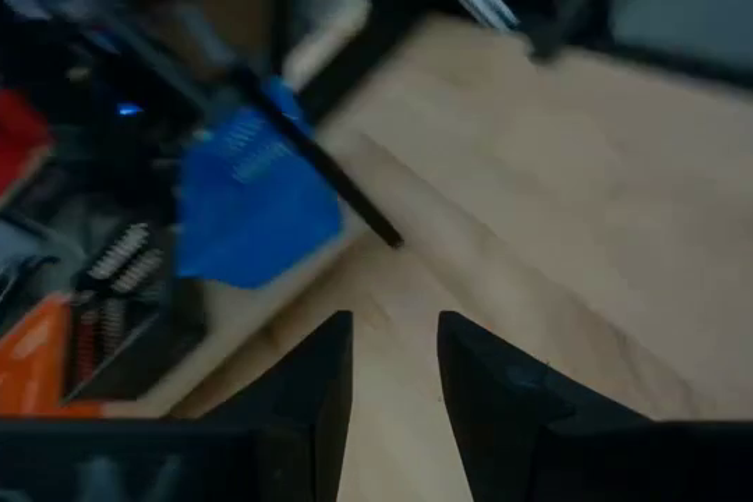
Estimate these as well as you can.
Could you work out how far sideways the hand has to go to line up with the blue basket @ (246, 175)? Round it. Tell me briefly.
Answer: Roughly 12 cm to the left for the blue basket.
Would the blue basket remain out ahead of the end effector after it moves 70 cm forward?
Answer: no
